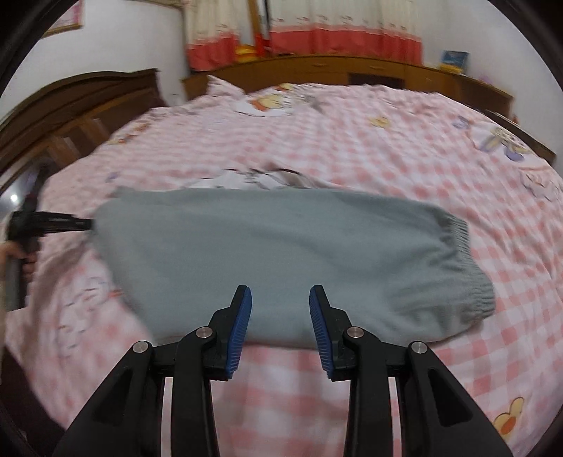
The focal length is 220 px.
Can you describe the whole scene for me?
A plain grey piece of cloth, possibly a garment, lies spread out on a bed covered with a pale pink patterned sheet. Black gripper fingers reach in from the bottom, and another dark gripping device is at the left edge near the cloth. Wooden furniture and red and white curtains are in the background.
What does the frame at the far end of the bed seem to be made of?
Brown wood
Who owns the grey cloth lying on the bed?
The photo doesn't show who owns the grey cloth, so I can't tell.
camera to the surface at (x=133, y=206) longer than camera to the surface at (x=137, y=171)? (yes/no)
no
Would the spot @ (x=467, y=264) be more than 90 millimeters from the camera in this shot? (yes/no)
yes
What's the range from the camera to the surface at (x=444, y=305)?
It's roughly 133 millimeters from the lens.
